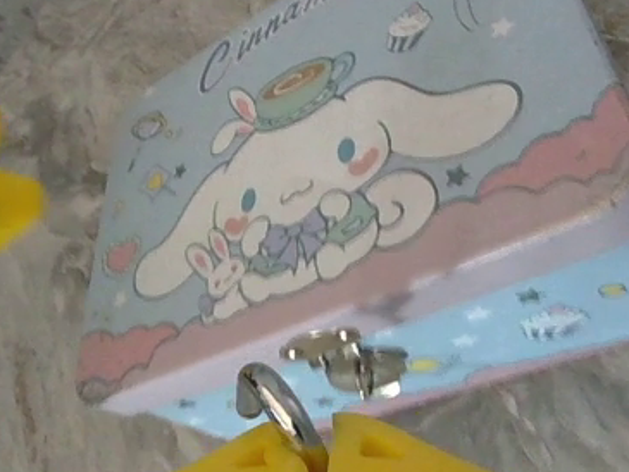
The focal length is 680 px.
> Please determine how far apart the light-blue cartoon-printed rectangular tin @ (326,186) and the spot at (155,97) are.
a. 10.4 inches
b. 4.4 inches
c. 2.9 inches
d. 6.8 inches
b. 4.4 inches
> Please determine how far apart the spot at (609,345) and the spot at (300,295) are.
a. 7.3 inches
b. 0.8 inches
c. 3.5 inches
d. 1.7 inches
c. 3.5 inches
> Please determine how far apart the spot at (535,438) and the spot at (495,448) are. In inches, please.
0.5 inches
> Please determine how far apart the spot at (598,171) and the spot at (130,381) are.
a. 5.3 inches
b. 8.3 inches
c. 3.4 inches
a. 5.3 inches
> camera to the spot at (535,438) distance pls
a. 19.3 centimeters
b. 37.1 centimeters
a. 19.3 centimeters
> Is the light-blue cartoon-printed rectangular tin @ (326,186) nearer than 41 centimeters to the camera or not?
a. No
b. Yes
b. Yes
